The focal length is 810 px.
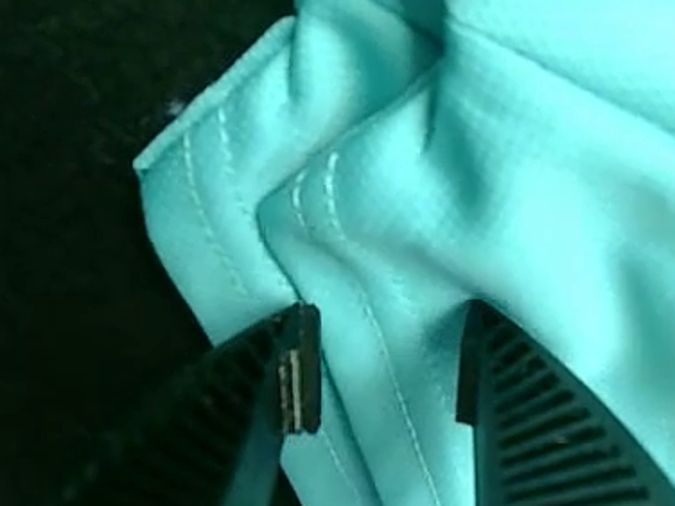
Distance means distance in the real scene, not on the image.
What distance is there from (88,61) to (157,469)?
0.058 meters

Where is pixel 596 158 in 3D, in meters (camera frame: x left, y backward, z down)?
(-0.036, -0.113, -0.013)

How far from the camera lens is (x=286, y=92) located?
11.4 cm

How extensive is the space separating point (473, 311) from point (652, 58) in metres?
0.045

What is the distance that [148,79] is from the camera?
0.387ft

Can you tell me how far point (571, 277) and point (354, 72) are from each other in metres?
0.045

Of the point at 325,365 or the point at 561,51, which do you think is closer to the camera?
the point at 561,51

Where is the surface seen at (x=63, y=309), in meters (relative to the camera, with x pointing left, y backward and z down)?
(0.046, -0.140, 0.010)

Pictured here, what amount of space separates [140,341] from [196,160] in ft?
0.128

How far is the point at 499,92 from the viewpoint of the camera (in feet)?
0.354

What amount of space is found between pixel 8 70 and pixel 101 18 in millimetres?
17

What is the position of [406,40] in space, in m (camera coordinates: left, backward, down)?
(-0.009, -0.110, -0.029)

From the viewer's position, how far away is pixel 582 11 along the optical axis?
0.103 m

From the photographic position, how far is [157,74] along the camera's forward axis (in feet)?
0.385

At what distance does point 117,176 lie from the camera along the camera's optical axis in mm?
126

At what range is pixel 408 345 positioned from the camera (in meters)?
0.133

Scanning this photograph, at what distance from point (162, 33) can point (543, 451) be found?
7.5 centimetres

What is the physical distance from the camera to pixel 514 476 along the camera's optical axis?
94mm

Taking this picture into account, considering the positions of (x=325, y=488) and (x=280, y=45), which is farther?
(x=325, y=488)

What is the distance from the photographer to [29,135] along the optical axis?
0.123m
